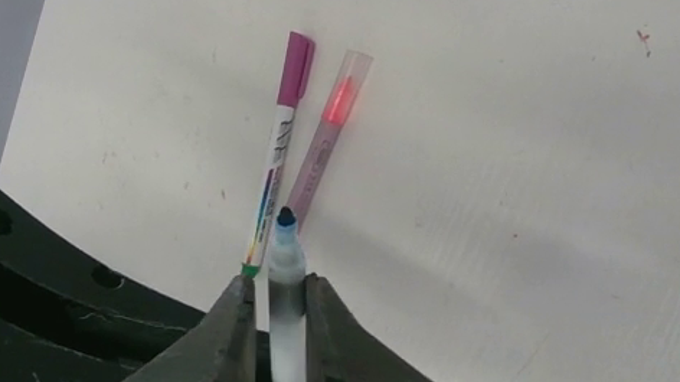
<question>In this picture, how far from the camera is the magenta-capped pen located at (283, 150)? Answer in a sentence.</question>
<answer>Seen from the camera, the magenta-capped pen located at (283, 150) lies at a depth of 35.3 cm.</answer>
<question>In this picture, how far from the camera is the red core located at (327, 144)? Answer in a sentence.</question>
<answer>Seen from the camera, the red core located at (327, 144) lies at a depth of 33.1 cm.</answer>
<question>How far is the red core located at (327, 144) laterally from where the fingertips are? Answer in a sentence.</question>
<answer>The lateral offset of the red core located at (327, 144) from the gripper fingertips is 2.2 cm to the right.</answer>
